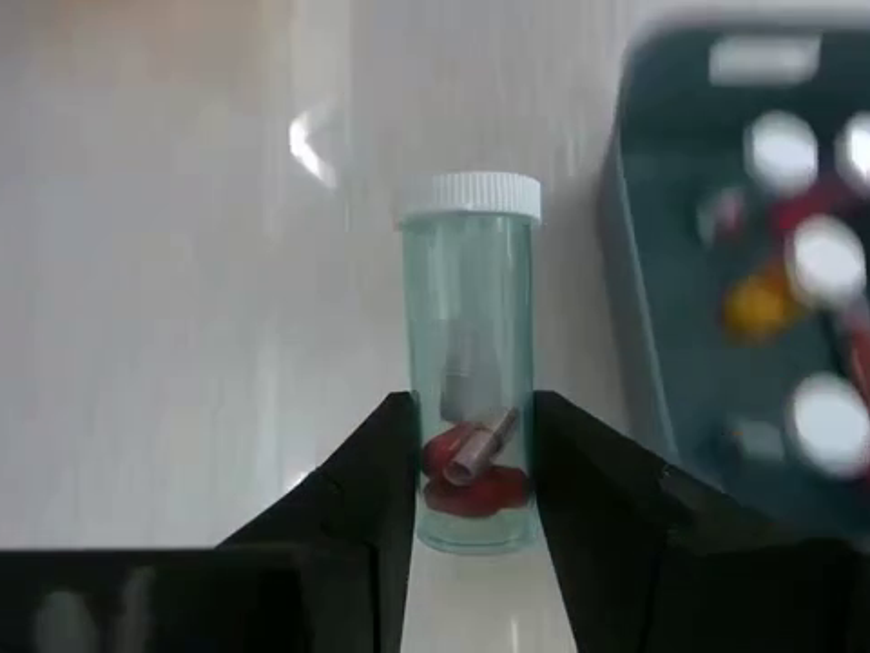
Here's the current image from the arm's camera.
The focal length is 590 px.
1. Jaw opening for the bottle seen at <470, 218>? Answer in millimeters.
about 20 millimeters
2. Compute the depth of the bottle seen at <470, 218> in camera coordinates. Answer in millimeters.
about 95 millimeters
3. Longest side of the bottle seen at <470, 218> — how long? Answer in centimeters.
about 6 centimeters
